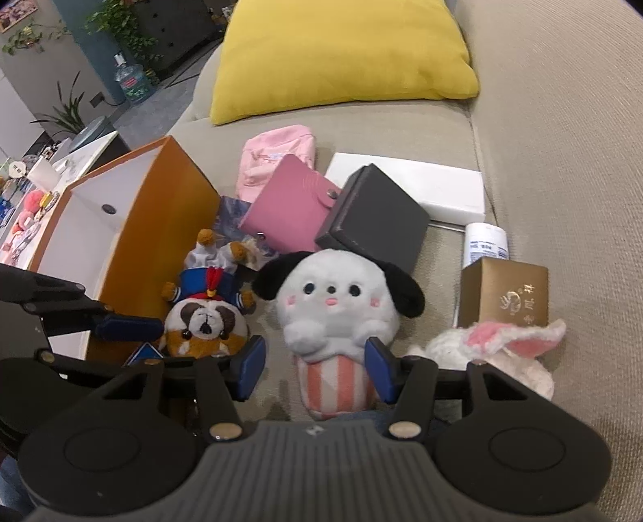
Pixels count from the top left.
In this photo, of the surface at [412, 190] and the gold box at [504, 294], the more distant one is the surface at [412, 190].
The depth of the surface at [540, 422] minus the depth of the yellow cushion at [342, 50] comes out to -302 mm.
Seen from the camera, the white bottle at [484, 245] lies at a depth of 233 mm.
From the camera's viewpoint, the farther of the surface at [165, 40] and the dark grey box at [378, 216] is the surface at [165, 40].
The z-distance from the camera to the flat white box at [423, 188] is 254 mm.
